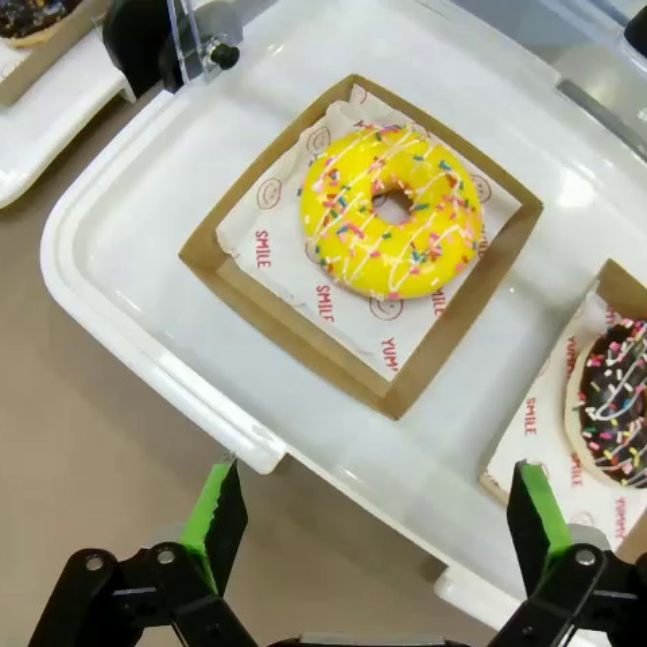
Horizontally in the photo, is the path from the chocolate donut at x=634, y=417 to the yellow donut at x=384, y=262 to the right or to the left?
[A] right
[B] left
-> B
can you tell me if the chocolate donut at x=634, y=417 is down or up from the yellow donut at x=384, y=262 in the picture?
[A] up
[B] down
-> B
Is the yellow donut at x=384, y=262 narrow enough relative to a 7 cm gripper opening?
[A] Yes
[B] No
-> B
